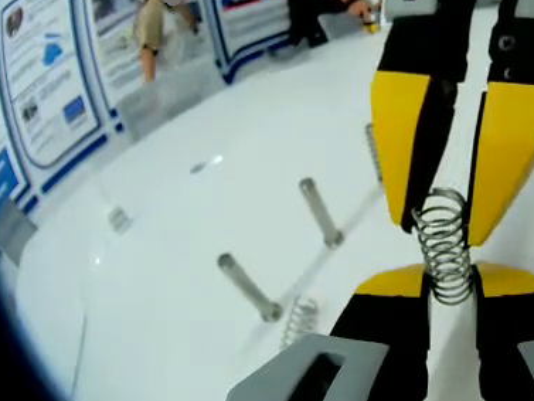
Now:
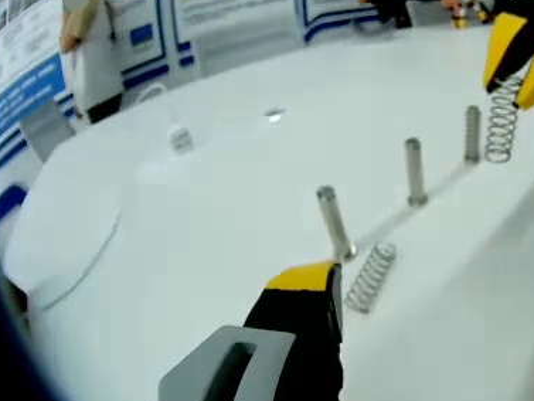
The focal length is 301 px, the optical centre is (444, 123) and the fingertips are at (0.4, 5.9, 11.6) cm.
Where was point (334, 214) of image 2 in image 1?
[242, 279]
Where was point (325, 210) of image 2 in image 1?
[231, 277]
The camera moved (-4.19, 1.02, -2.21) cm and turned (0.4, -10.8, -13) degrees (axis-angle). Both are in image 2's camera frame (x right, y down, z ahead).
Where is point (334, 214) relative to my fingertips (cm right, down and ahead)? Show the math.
Same point in image 1: (242, 279)
Lens distortion: too large to triangulate
Estimated depth ≈ 17.2 cm
Right of the camera ≈ -6.8 cm
Down from the camera ≈ 5.7 cm
From the fingertips = (right, down, depth) - fingertips = (-6.8, 5.7, 17.2) - (0.4, 5.9, 11.6) = (-7.2, -0.2, 5.6) cm
Between the fingers? no
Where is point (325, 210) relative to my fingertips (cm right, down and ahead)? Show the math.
Same point in image 1: (231, 277)
Lens distortion: too large to triangulate
Estimated depth ≈ 16.8 cm
Right of the camera ≈ -7.3 cm
Down from the camera ≈ 5.3 cm
From the fingertips = (right, down, depth) - fingertips = (-7.3, 5.3, 16.8) - (0.4, 5.9, 11.6) = (-7.7, -0.6, 5.2) cm
Between the fingers? no
